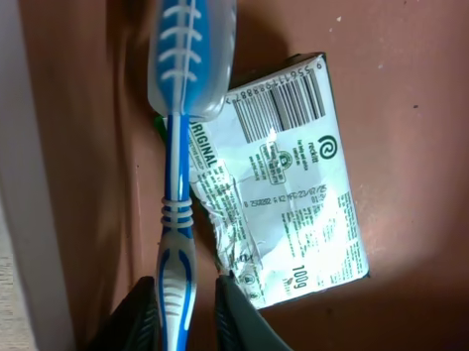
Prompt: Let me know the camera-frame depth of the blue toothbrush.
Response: about 8.6 cm

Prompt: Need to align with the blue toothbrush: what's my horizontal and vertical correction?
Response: right: 0.1 cm, up: 6.1 cm

